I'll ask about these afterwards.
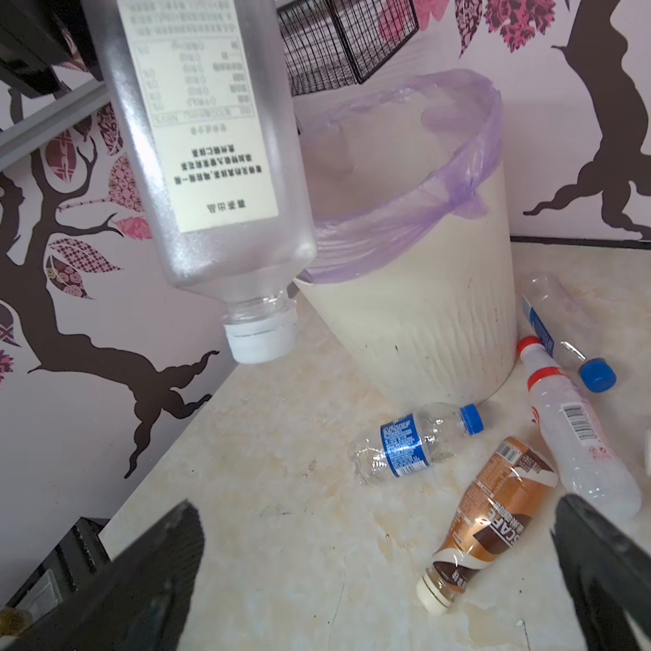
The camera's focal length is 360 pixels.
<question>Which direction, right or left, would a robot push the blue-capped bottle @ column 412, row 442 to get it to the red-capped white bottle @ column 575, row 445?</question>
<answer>Right</answer>
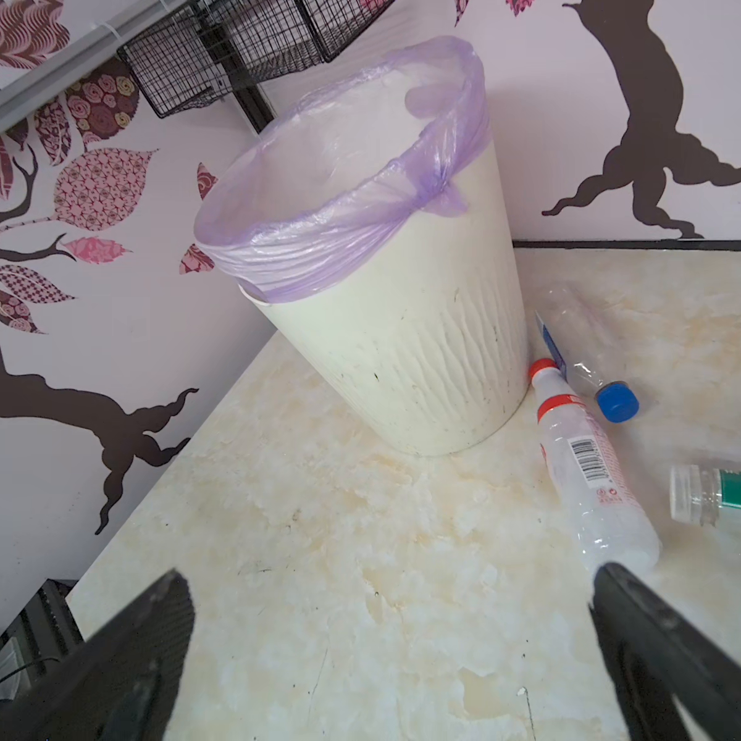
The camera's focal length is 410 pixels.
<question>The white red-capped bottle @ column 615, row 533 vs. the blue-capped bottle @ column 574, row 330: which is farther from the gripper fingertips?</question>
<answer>The blue-capped bottle</answer>
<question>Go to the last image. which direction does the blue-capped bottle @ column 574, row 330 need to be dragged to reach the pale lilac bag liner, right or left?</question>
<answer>Left</answer>
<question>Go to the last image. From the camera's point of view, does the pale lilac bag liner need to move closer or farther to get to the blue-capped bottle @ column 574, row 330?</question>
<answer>Farther</answer>
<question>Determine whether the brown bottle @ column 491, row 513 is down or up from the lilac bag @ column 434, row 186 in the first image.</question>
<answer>Down</answer>
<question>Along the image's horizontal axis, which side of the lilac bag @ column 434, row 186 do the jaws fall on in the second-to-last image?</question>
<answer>Left</answer>
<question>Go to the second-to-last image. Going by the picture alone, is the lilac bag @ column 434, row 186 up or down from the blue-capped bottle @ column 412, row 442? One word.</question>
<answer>Up</answer>
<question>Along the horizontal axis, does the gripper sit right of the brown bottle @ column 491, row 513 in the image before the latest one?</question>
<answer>Nope</answer>
